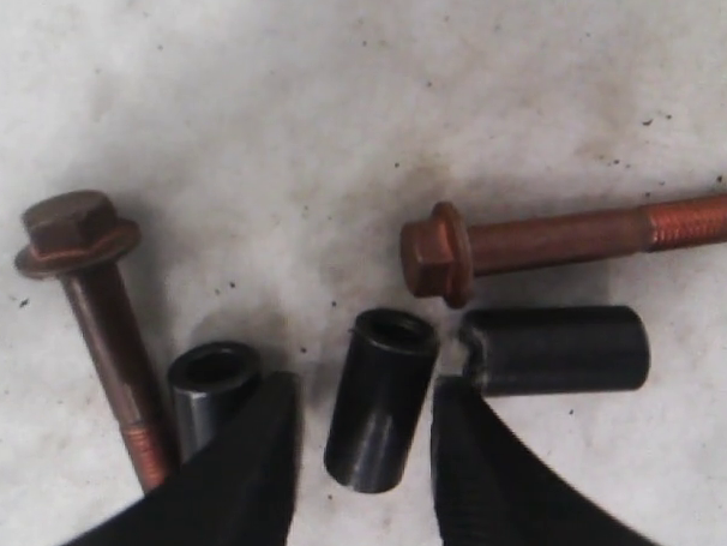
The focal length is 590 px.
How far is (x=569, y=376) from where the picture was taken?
0.389 ft

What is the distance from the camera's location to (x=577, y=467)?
14.9cm

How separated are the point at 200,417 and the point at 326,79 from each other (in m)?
0.067

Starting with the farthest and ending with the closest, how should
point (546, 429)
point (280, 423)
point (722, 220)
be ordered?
point (546, 429) > point (722, 220) > point (280, 423)

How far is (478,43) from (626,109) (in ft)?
0.106

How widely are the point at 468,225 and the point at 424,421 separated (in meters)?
0.049

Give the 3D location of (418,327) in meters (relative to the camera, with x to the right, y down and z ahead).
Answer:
(0.011, 0.011, 0.122)

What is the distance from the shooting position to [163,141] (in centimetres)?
10.7

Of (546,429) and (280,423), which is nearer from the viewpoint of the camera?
(280,423)

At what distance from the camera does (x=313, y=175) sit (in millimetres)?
112

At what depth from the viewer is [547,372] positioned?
11.8cm

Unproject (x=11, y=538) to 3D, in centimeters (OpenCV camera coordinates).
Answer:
(-8.1, 6.1, 14.0)

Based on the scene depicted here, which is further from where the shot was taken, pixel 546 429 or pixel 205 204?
pixel 546 429

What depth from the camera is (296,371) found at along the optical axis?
0.425 feet

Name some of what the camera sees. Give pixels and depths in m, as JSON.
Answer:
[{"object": "black sleeve", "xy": [379, 397], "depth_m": 0.117}]

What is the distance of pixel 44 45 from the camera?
0.098 meters

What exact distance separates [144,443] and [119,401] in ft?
0.034

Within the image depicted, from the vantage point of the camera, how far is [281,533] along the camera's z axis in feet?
0.298
